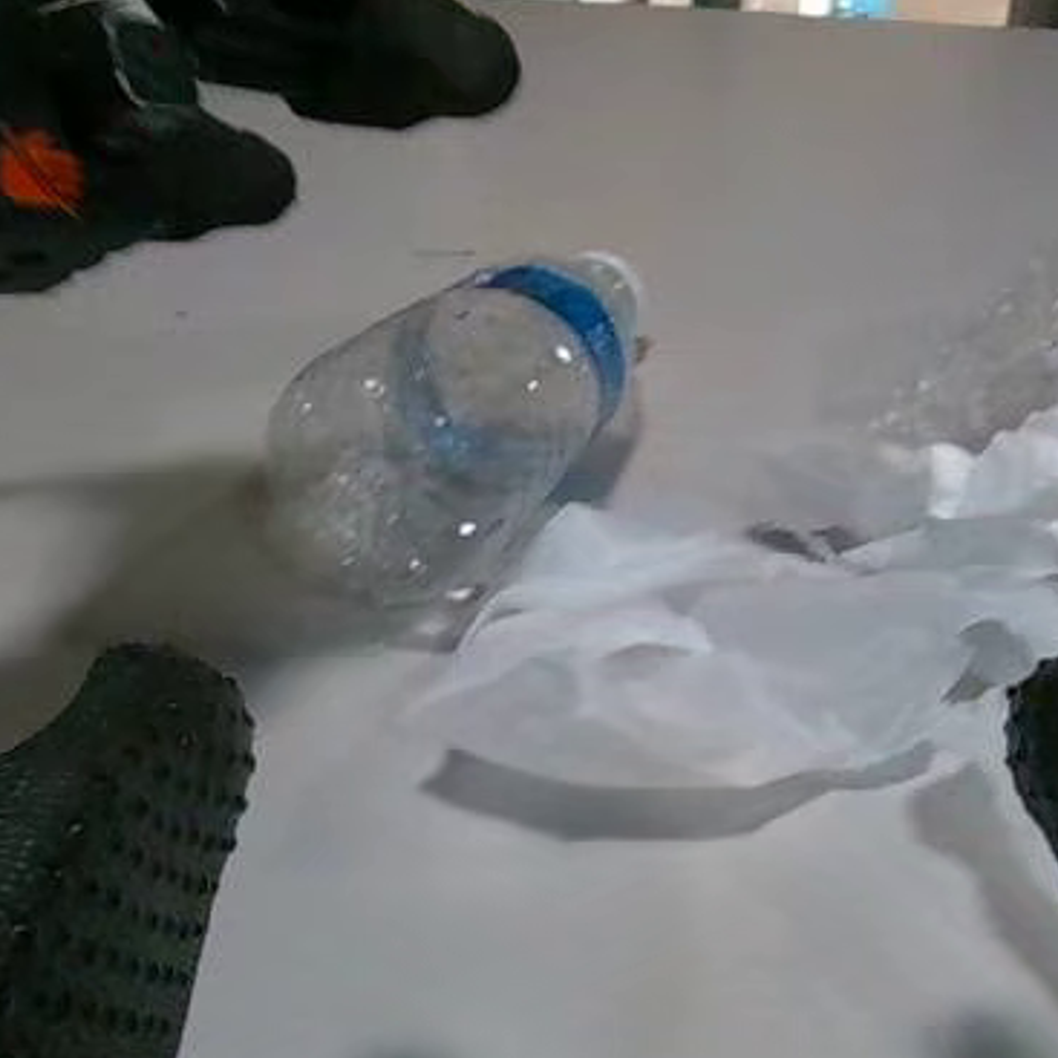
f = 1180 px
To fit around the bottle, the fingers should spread 54mm.
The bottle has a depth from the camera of 237mm.
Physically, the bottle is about 93mm in length.
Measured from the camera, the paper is 204mm away.
